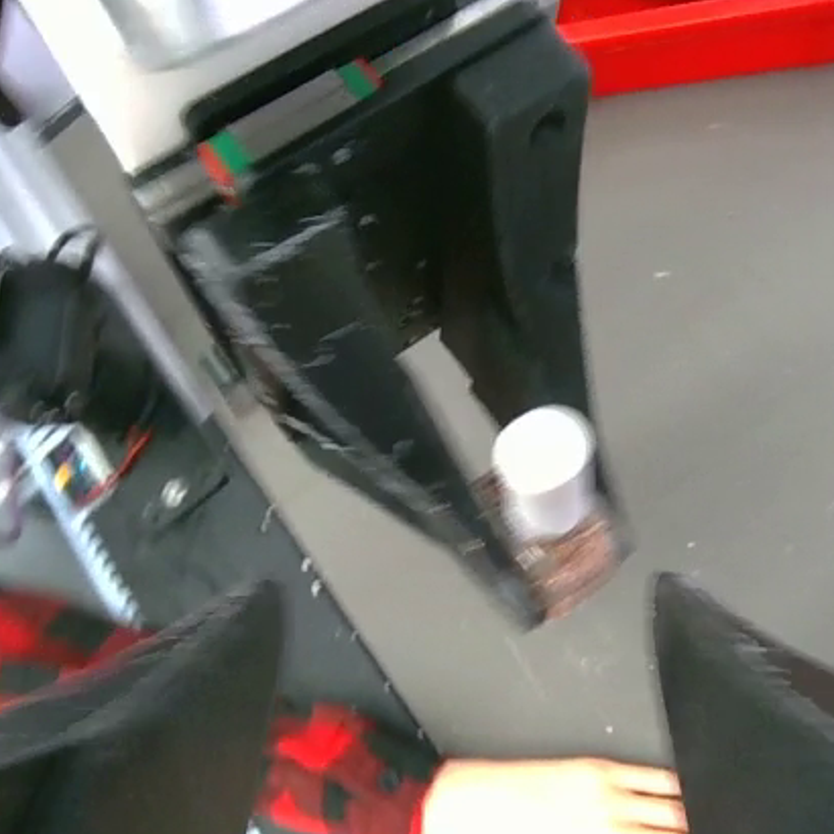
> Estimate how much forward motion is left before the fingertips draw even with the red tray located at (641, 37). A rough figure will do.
Approximately 401 millimetres
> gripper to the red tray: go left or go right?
Right
